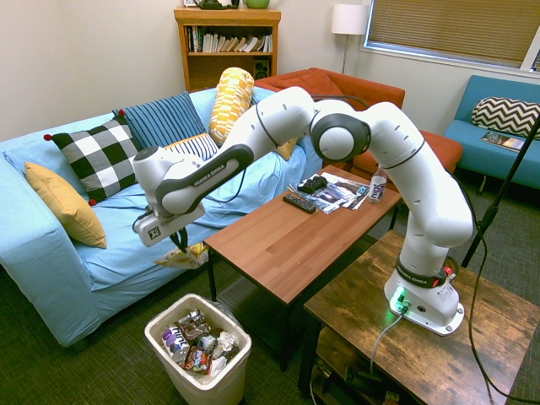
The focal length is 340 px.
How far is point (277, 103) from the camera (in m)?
0.721
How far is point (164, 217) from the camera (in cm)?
92.1
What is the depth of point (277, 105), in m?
0.720
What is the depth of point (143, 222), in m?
0.901
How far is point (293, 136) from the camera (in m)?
0.758
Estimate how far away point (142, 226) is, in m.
0.893
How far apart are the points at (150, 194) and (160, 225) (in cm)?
10.7
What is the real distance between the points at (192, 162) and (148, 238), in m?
0.254
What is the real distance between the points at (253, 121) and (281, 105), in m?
0.069
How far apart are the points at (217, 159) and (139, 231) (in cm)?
33.6
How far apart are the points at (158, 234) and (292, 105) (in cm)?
51.6
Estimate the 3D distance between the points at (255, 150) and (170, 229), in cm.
37.6
